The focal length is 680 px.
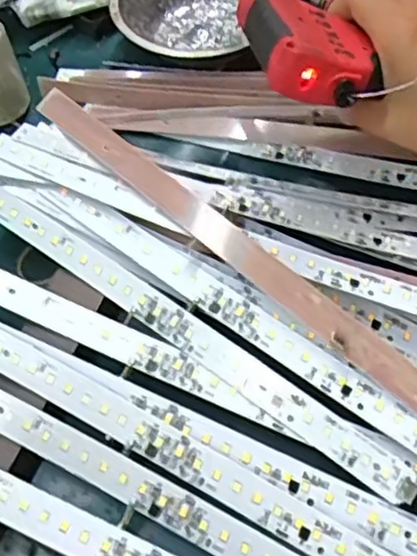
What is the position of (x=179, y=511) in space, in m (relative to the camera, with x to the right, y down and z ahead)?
(-0.013, 0.098, 0.321)

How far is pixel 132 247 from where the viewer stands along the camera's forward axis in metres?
0.374

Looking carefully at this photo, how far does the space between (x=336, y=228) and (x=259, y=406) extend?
105 millimetres

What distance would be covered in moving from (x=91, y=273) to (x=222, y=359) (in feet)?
0.277

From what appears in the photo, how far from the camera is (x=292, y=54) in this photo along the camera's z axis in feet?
1.044

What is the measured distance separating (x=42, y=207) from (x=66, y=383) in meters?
0.100

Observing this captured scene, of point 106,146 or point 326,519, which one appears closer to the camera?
point 326,519

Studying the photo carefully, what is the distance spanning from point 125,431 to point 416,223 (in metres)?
0.192

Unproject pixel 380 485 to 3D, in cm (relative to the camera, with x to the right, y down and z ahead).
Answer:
(7.6, 8.8, 32.2)

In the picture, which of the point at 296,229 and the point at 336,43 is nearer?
the point at 336,43

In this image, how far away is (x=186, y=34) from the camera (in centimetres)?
48.9

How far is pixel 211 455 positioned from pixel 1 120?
0.265 m

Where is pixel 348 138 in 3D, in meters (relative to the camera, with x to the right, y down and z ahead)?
(0.090, -0.090, 0.427)

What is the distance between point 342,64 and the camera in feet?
1.059

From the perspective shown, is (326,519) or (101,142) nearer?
(326,519)

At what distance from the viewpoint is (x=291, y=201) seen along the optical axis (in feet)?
1.280

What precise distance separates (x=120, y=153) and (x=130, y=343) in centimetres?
10.8

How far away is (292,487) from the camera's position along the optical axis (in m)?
0.329

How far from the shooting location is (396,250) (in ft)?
1.213

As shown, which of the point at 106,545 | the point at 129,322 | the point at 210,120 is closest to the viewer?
the point at 106,545

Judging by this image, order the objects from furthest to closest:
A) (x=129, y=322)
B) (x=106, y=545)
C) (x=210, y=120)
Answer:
(x=210, y=120)
(x=129, y=322)
(x=106, y=545)

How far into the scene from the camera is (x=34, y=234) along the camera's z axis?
38.0 cm

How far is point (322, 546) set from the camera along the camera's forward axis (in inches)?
12.55
